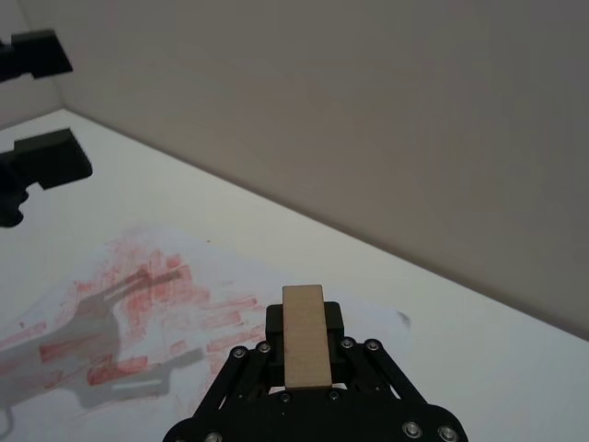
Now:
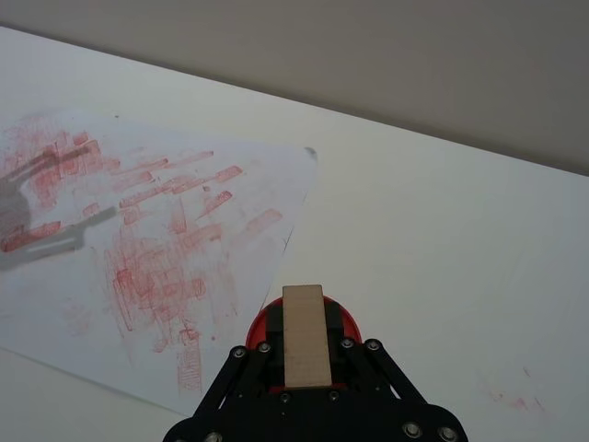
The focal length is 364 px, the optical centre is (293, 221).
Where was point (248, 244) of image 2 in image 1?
hidden
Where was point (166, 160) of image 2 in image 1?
[254, 301]
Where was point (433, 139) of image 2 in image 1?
[534, 322]
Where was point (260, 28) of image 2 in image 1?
[361, 181]
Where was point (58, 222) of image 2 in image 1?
[145, 357]
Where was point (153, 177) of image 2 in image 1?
[241, 319]
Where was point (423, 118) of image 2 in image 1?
[520, 292]
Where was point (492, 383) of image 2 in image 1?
out of view
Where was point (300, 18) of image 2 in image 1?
[404, 183]
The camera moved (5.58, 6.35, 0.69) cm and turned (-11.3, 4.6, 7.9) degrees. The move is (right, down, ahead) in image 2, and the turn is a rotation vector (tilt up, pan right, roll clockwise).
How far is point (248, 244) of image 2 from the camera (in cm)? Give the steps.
Same point in image 1: hidden, so can't triangulate
Estimated depth ≈ 25.4 cm
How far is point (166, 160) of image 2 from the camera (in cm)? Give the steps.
Same point in image 1: (254, 301)
Lens distortion: small
With the camera's turn undone = (254, 301) rotated by (11.3, -4.6, -7.9) degrees = (232, 235)
Shift in y = 235 − 160 = 75 px
Pixels from centre = 235 − 221 = 14 px
Depth = (focal length × move down − pixels from centre × move ahead) / shift = (364 × 6.35 − 14 × 0.69) / 75 = (2311.4 − 9.66) / 75 = 2301.74 / 75 = 30.7 cm
